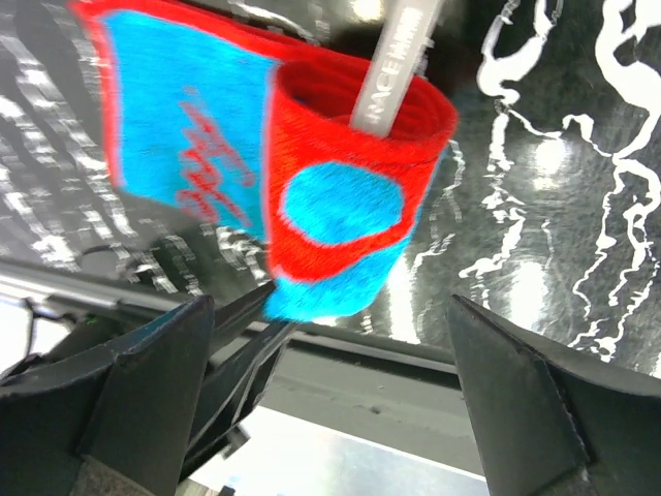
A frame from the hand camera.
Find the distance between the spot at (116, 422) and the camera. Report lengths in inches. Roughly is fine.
3 in
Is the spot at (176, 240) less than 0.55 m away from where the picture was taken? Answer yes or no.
yes
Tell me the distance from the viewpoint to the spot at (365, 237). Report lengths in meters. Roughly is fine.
0.16 m
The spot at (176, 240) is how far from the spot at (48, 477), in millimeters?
270 mm
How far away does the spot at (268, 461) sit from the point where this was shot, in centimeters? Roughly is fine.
57 cm
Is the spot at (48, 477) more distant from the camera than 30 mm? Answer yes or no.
yes
